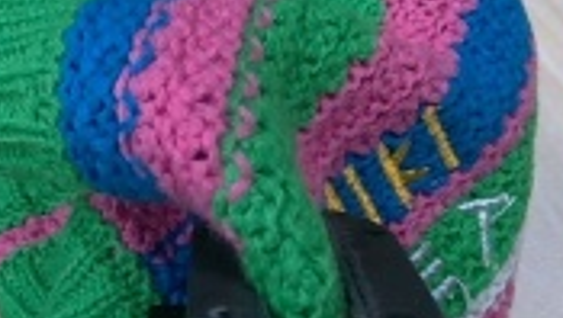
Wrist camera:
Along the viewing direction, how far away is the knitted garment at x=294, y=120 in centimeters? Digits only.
9.6
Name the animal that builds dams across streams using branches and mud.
The beaver builds dams from branches and mud.
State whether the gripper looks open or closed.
The gripper looks closed, with knitted fabric pinched between its dark fingers.
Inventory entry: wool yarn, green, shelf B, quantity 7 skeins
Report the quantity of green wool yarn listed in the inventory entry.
The entry lists 7 skeins of green wool yarn.
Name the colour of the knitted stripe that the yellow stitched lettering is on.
The blue stripe
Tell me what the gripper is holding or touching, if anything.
A fold of striped knitted fabric
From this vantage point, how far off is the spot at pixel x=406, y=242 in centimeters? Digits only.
11.8
